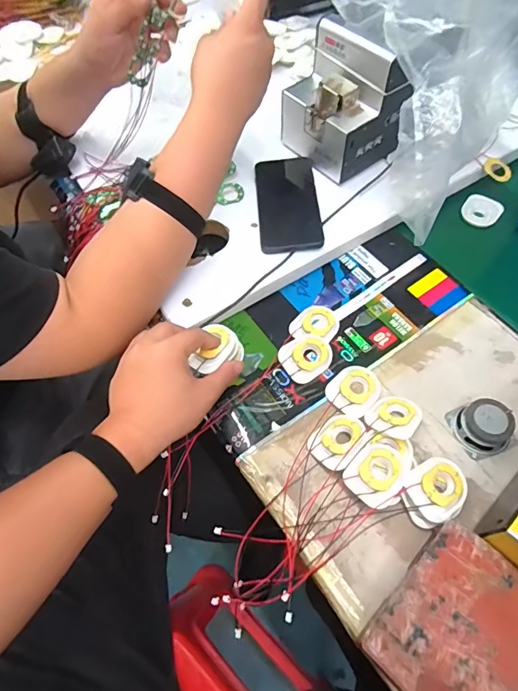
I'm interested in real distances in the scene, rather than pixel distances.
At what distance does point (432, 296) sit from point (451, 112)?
199 mm

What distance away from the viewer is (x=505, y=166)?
2.007 ft

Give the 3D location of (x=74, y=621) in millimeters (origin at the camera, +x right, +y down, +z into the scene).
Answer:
(-184, 275, 427)

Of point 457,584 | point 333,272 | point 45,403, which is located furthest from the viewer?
point 45,403

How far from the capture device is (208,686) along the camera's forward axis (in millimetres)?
516

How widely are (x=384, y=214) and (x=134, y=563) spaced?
1.711 ft

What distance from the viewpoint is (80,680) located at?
394mm

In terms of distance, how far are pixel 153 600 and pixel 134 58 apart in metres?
0.622

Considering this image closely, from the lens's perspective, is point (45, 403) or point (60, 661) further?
point (45, 403)

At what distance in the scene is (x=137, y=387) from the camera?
0.401m

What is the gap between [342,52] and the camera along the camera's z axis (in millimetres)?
536

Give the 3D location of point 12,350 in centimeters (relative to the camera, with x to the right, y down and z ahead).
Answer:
(-23.0, 0.5, 39.9)

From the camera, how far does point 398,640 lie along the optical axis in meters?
0.330

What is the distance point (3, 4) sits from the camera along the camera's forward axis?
2.676 feet

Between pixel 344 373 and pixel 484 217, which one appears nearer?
pixel 344 373

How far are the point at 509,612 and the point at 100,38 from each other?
27.55 inches

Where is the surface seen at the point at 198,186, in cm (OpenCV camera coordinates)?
(-6.5, -17.1, 46.4)

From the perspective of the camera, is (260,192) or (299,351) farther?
(260,192)

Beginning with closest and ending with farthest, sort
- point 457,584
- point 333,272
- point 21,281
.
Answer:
point 457,584, point 21,281, point 333,272

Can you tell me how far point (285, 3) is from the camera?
2.571 feet

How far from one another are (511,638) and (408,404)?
20.6 centimetres

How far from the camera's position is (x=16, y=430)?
1.990 feet

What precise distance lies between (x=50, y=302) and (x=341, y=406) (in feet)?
1.017
